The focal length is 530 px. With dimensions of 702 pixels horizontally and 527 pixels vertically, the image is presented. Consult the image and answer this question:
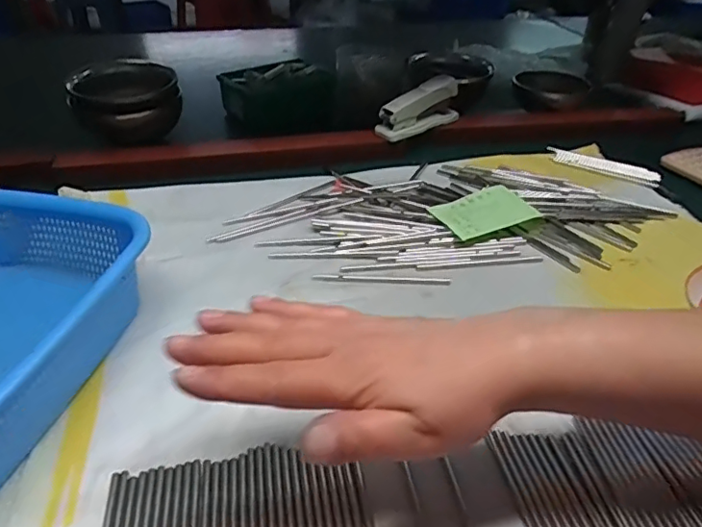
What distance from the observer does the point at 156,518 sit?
28.6 cm

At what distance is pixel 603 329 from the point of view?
25.4 centimetres

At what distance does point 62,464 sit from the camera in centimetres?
31.1

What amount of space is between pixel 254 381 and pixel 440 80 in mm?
525

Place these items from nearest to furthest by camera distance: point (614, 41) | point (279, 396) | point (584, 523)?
point (279, 396)
point (584, 523)
point (614, 41)

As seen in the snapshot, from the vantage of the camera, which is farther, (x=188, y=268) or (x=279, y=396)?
(x=188, y=268)

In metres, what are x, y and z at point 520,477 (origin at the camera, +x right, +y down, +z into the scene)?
(0.099, 0.125, 0.313)

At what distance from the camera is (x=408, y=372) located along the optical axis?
0.237 metres

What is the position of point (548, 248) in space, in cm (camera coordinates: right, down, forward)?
(18.7, -1.4, 50.4)

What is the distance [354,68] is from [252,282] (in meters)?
0.385

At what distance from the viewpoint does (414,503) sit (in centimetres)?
29.8

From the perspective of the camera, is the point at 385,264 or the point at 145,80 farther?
the point at 145,80

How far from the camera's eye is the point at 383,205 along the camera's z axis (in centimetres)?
55.6

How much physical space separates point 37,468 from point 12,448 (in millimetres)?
19

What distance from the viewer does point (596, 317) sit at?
0.259 m

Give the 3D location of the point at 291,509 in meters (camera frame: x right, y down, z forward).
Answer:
(-0.033, 0.135, 0.294)

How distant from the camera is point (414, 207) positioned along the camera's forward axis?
54.7 cm

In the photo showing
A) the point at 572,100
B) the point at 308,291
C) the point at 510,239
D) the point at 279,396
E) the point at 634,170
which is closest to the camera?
the point at 279,396

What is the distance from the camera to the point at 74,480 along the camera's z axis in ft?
0.992

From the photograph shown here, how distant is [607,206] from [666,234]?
0.063m

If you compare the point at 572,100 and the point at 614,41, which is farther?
the point at 614,41

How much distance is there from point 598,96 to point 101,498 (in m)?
0.887

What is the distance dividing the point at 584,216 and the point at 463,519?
35.6 centimetres
